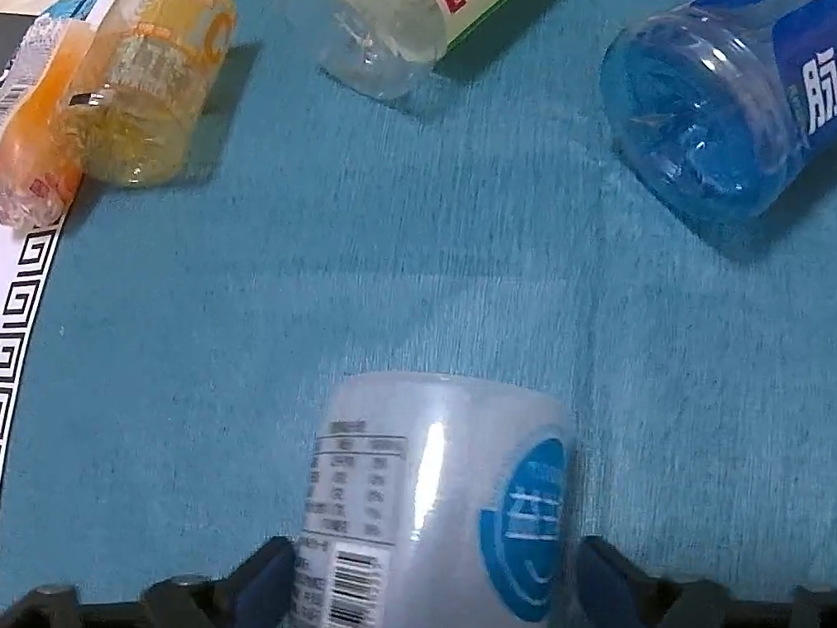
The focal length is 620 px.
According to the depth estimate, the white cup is 11 centimeters from the camera.
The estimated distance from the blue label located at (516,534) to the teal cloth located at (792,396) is 11 centimeters.
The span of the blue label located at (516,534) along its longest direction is 3 centimeters.
